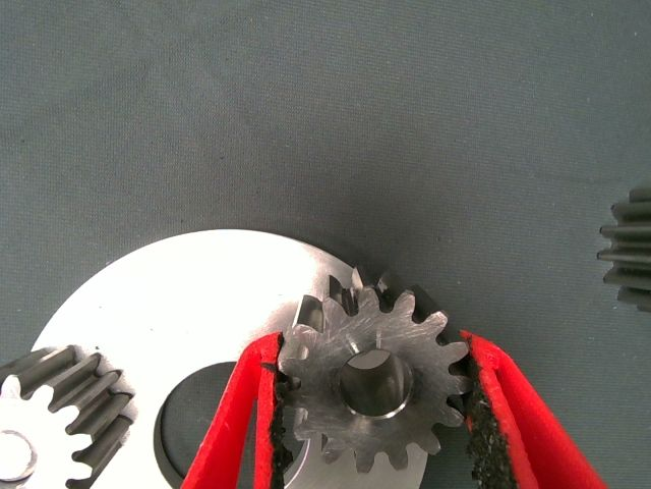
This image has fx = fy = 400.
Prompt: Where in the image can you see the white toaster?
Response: White toaster not found

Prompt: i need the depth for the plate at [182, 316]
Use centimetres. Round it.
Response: 13

